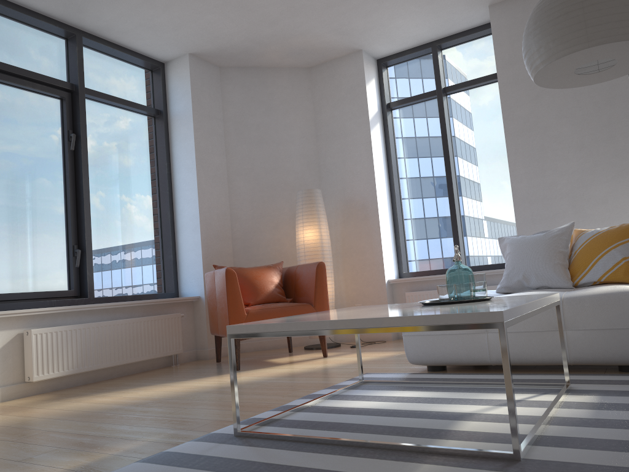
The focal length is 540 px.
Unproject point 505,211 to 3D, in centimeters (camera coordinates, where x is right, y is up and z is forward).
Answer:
(185, 24, 529)

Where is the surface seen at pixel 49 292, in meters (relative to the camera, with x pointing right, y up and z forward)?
(-2.09, -0.45, 4.30)

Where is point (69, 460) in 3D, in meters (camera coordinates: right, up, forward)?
(-0.93, -0.85, 2.06)

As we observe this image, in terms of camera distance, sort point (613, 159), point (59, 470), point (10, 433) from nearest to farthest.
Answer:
point (59, 470) < point (10, 433) < point (613, 159)

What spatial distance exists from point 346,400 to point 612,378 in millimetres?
1282

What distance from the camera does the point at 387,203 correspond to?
225 inches

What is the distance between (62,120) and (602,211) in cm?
457

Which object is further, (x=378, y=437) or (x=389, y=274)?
(x=389, y=274)

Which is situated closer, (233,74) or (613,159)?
(613,159)

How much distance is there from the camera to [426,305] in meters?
2.46

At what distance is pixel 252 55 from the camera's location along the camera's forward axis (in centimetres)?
557

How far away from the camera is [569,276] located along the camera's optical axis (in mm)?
3447

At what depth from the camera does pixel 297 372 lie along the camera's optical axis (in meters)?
3.82

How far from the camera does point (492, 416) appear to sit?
2095mm

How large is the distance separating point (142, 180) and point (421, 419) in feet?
13.1

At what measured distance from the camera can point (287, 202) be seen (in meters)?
5.78

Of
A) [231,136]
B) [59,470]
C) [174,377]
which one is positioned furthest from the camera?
[231,136]

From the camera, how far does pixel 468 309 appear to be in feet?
6.07

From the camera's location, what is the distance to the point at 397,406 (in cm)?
242

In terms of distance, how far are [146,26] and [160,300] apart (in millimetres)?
2419

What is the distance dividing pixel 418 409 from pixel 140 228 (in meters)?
3.67

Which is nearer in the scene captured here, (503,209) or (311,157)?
(503,209)

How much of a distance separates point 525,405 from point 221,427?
128 cm
